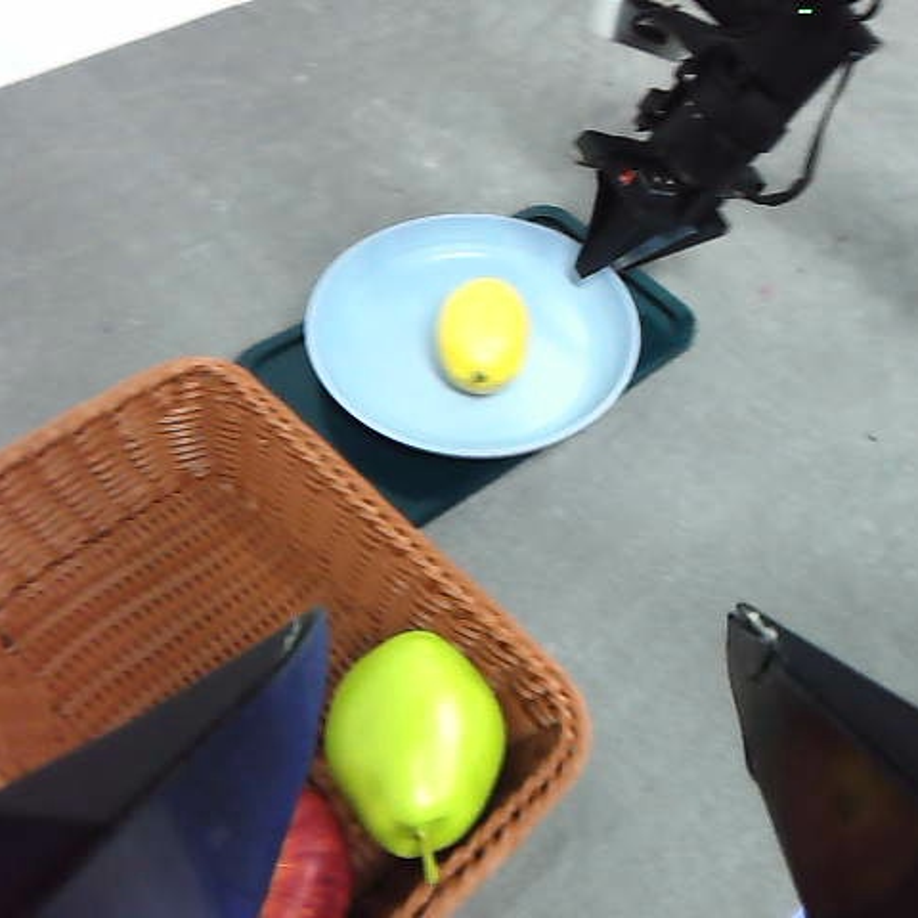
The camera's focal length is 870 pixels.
### If the end effector travels 90 cm straight along where it's pointed, does it stop short of the lemon?
No.

### The gripper needs to line up with the green apple; what side-to-side move does that take, in centimeters? Roughly is fine.
Left: 4 cm.

### Please report the distance between the fingertips and the brown wicker basket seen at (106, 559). Give it in centimeters. Roughly is fine.
38 cm.

